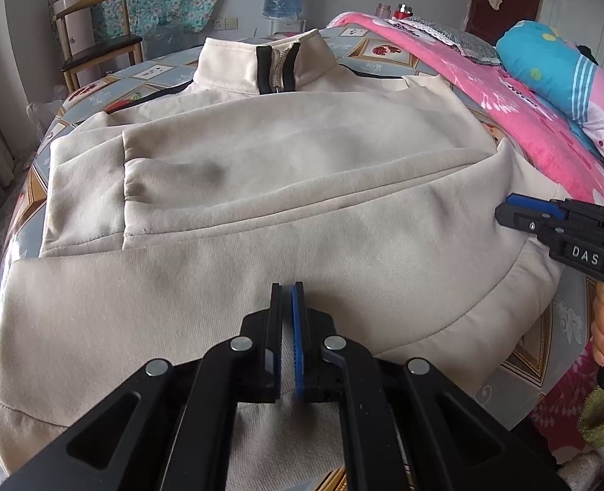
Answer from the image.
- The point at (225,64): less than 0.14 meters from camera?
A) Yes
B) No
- B) No
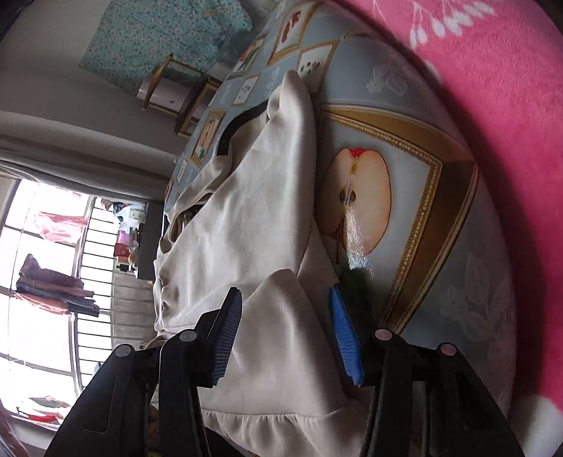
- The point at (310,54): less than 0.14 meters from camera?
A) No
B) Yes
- A) No
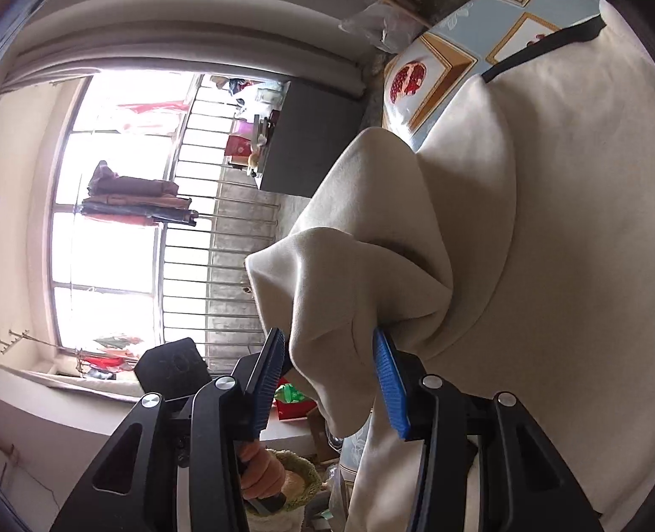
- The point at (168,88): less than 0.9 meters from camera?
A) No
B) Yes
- A) No
